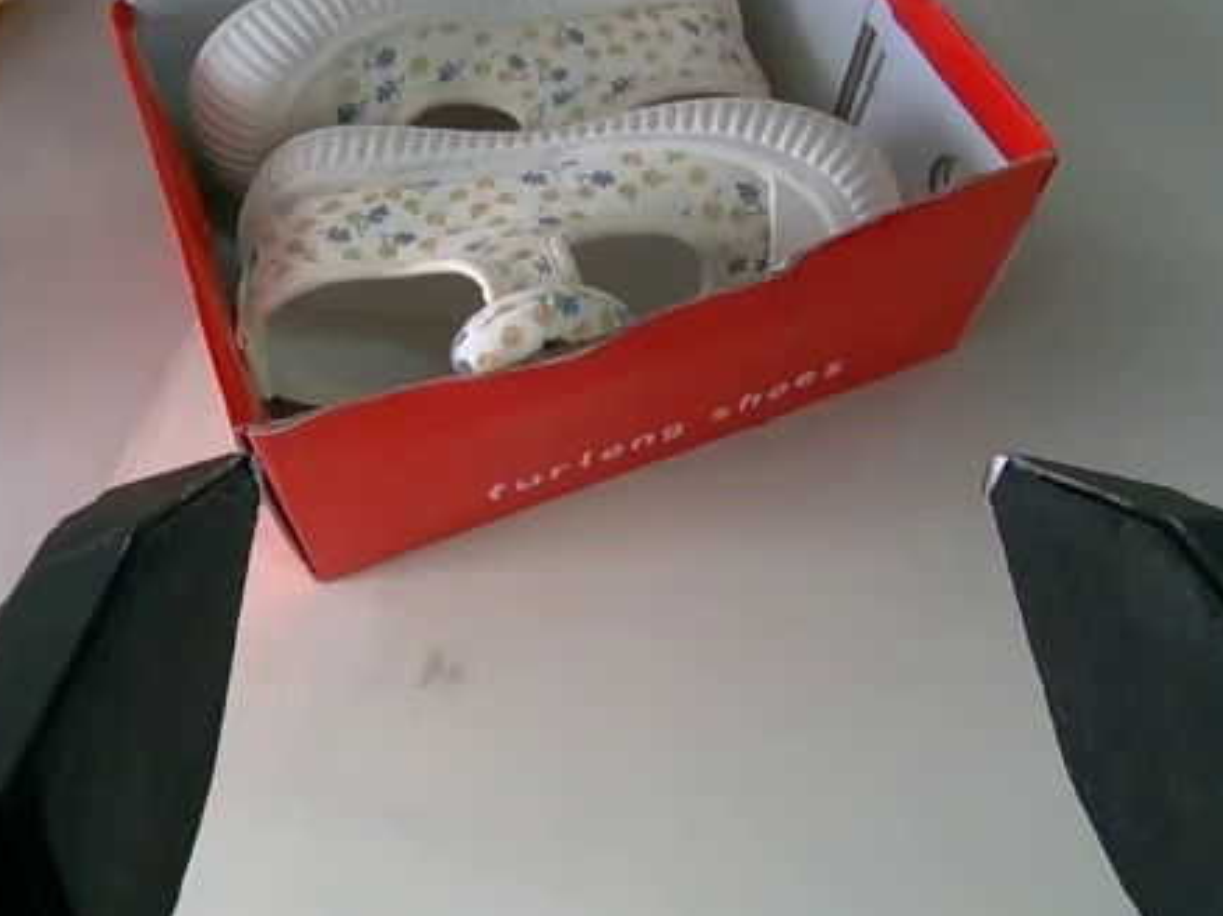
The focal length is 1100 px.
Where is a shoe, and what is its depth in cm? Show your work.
Position in the image: (615, 26)
Edges: (190, 96), (734, 1)
Apparent size = sqrt((734 - 190)^2 + (96 - 1)^2) = 552 px
True size ≈ 14.5 cm
Depth = focal length * true size / apparent size = 1100 * 14.5 / 552 = 28.9 cm
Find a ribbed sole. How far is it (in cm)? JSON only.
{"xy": [275, 40], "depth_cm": 26.1}
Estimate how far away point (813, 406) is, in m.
0.28
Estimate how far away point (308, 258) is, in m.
0.23
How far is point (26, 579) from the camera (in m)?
0.07
